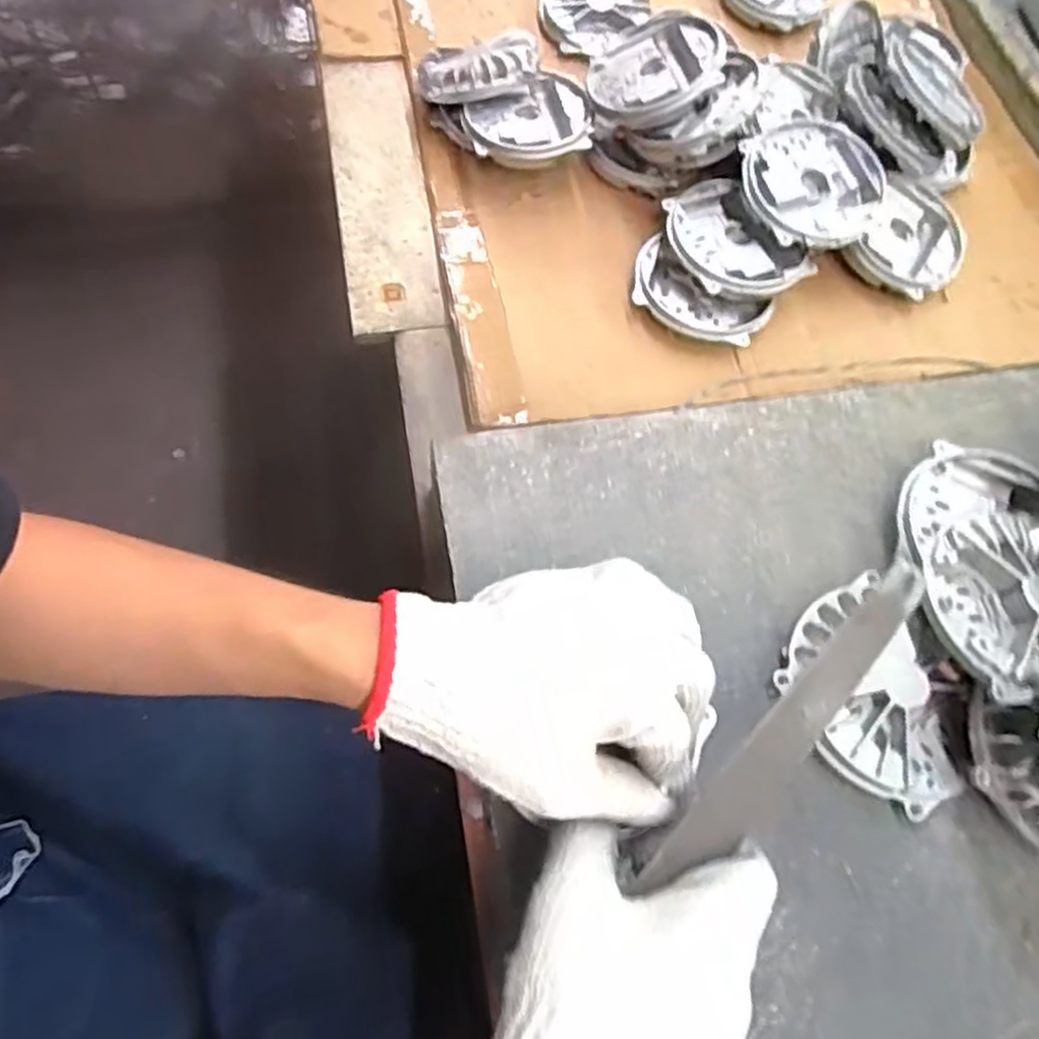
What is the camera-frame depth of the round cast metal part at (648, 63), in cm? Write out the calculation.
Edges: (595, 120), (718, 27)
Physical size across the view ≈ 12.6 cm
Apparent size = √((718 - 595)² + (120 - 27)²) = 154 px
Focal length ≈ 740 px
Depth = focal length × physical size / apparent size = 740 × 12.6 / 154 = 60.5 cm
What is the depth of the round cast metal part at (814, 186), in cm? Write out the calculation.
Edges: (740, 184), (886, 184)
Physical size across the view ≈ 11.3 cm
Apparent size = 886 - 740 = 146 px
Depth = focal length × physical size / apparent size = 740 × 11.3 / 146 = 57.3 cm
